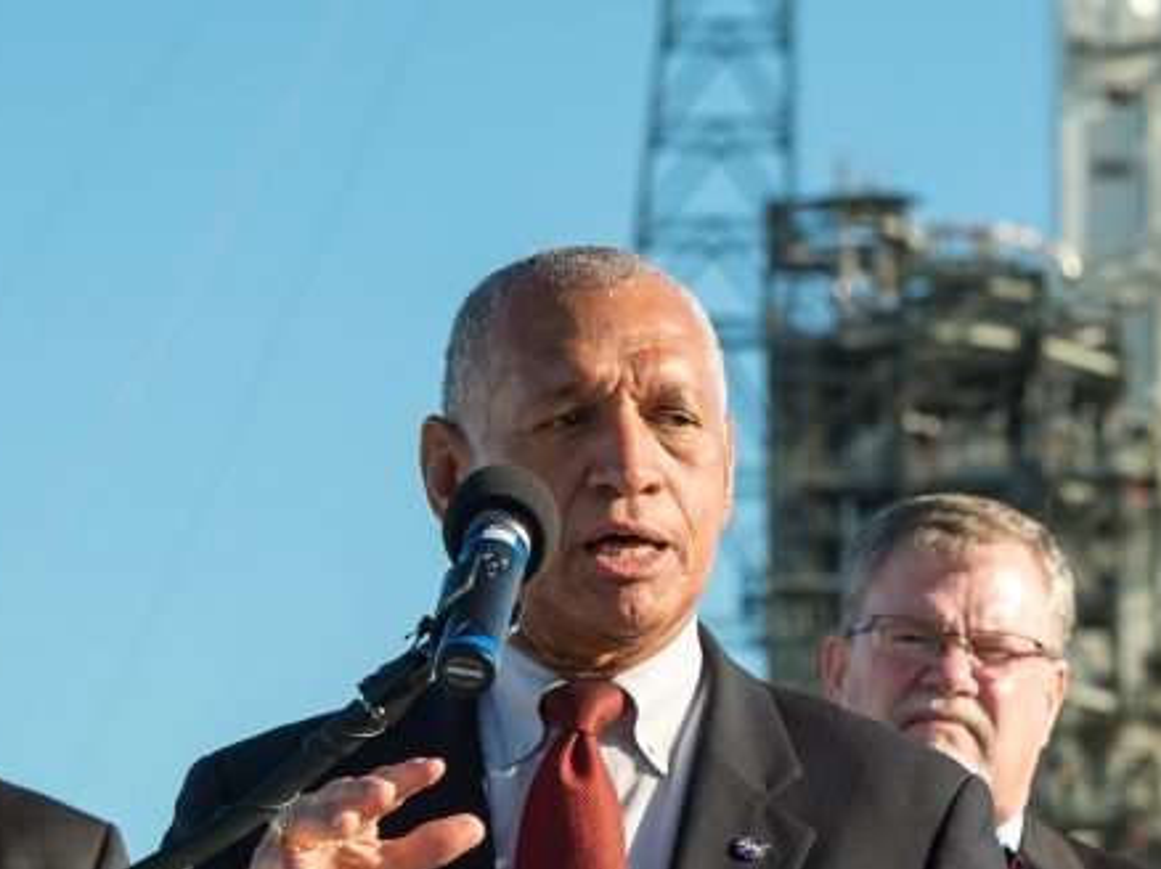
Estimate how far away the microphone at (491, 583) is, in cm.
325.7
